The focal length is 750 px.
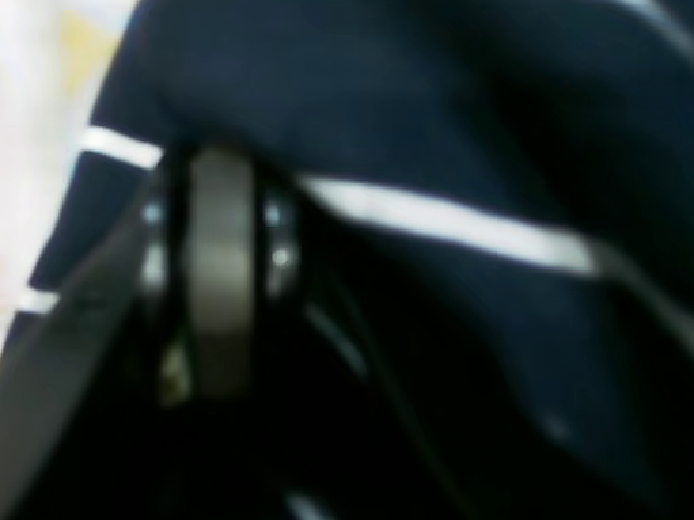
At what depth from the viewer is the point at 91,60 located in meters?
0.11

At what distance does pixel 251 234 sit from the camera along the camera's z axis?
3.77 inches

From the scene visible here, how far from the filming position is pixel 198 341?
0.09m

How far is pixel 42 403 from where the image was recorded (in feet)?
0.21

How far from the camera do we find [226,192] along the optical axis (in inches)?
3.87
